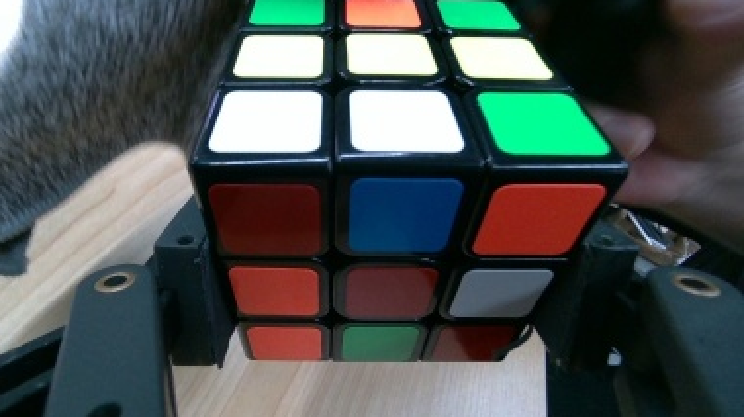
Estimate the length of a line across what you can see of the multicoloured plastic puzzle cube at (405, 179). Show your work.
Physical span ≈ 6.3 cm
Edge pixels: (194, 179), (621, 179)
Apparent span = 621 − 194 = 427 px
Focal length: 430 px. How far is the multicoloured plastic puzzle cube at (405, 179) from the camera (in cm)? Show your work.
Distance from the camera = focal length × physical span / apparent span = 430 × 6.3 / 427 = 6.3 cm
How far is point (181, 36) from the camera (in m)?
0.124
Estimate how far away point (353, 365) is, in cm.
20.2
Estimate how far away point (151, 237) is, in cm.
22.6
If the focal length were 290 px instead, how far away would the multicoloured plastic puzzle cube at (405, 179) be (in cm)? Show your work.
Distance from the camera = focal length × physical span / apparent span = 290 × 6.3 / 427 = 4.3 cm
